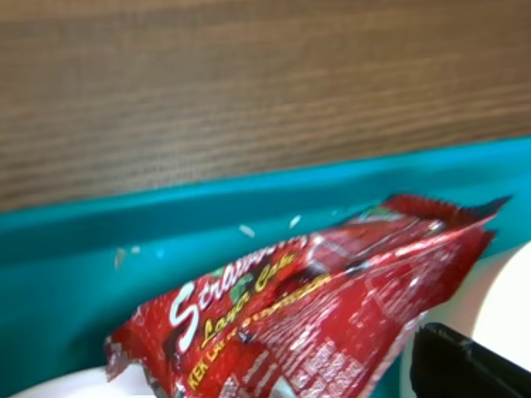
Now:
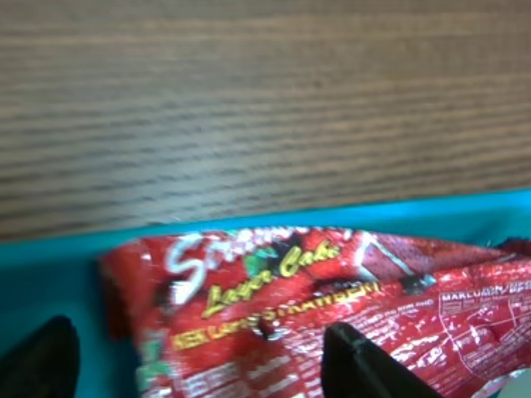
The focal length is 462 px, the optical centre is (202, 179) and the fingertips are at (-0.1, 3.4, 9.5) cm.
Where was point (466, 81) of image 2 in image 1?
[389, 66]
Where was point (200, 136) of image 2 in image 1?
[172, 123]
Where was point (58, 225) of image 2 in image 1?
[66, 196]
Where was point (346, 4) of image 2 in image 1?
[286, 10]
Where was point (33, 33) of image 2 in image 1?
[32, 48]
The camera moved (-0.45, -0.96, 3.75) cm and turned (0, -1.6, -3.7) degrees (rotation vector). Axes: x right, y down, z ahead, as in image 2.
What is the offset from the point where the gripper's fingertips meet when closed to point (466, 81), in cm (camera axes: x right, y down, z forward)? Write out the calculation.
Same point in image 1: (389, 66)
Lens distortion: small
Corrected for the turn = (389, 66) rotated by (0, 1.6, 3.7) degrees = (411, 78)
Disparity in x = 411 - 466 = -55 px
Pixels from centre = 411 - 202 = 209 px
Depth = (focal length * move right - pixels from centre * move ahead) / disparity = (462 * (-0.45) - 209 * 3.75) / (-55) = (-207.9 - 783.75) / (-55) = -991.65 / (-55) = 18.0 cm
Right of the camera = (x - centre x) * depth / focal length = (466 - 202) * 18.0 / 462 = 10.3 cm
Down from the camera = (y - centre y) * depth / focal length = (81 - 179) * 18.0 / 462 = -3.8 cm
Offset = (right, down, depth) - fingertips = (10.3, -3.8, 18.0) - (-0.1, 3.4, 9.5) = (10.4, -7.2, 8.5) cm
Between the fingers? no
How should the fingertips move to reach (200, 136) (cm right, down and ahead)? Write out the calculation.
Same point in image 1: (172, 123)
Lens distortion: small, but the shift is too small to rely on once the turn is undone
Depth ~ 14.6 cm
Right of the camera = (x - centre x) * depth / focal length = (200 - 202) * 14.6 / 462 = -0.1 cm
Down from the camera = (y - centre y) * depth / focal length = (136 - 179) * 14.6 / 462 = -1.4 cm
Offset = (right, down, depth) - fingertips = (-0.1, -1.4, 14.6) - (-0.1, 3.4, 9.5) = (0.0, -4.8, 5.1) cm
Between the fingers? no
